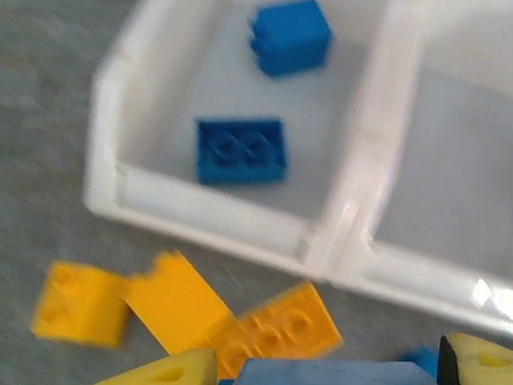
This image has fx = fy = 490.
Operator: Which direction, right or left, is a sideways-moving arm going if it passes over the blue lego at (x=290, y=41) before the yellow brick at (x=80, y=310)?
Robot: Left.
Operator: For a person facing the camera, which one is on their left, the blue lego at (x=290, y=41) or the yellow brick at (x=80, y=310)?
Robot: The blue lego.
